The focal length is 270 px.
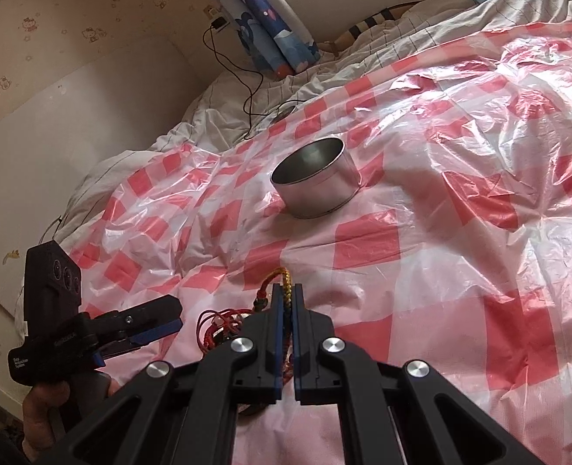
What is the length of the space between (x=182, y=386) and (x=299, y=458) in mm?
97

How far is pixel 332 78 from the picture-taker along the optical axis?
0.70 metres

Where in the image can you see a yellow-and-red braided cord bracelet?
(288, 285)

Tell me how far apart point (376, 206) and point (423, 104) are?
224 millimetres

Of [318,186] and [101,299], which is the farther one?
[101,299]

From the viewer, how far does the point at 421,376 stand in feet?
0.20

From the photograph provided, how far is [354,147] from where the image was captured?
35.4cm

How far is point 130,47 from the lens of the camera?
0.86 metres

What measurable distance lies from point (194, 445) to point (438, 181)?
21.7 centimetres

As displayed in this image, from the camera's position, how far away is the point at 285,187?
0.29 m

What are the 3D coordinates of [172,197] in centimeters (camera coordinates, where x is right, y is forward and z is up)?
(-25.5, 56.5, 7.9)

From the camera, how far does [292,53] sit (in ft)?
2.64

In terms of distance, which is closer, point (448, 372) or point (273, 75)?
point (448, 372)

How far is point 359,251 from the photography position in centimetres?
21.6

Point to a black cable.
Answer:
(243, 79)

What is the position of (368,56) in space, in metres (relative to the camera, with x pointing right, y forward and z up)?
(0.241, 0.636, 0.512)

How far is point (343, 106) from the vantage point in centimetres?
45.3

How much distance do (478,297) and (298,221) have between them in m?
0.22

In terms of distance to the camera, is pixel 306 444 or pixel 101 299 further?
pixel 101 299
